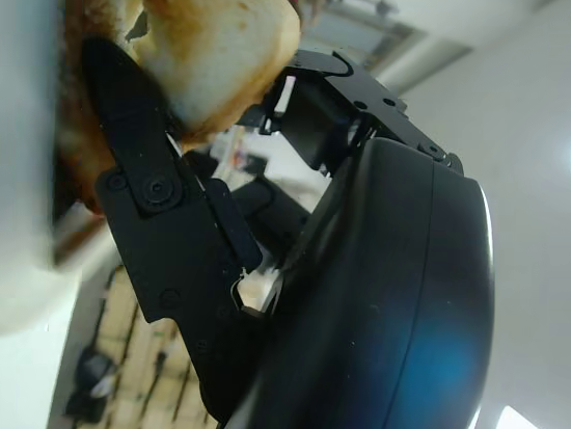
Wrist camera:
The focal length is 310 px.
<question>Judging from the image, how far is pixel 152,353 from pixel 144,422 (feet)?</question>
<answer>roughly 2.1 ft</answer>
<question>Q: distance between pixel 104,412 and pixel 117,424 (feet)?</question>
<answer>roughly 0.5 ft</answer>
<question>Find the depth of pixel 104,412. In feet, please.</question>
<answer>roughly 8.8 ft</answer>
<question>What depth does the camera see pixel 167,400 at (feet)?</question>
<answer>roughly 9.2 ft</answer>
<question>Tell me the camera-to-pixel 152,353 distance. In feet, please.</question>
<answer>roughly 9.0 ft</answer>
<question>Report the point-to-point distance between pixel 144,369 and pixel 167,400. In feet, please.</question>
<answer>roughly 1.2 ft</answer>
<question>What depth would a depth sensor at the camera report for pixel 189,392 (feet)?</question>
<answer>roughly 9.4 ft</answer>
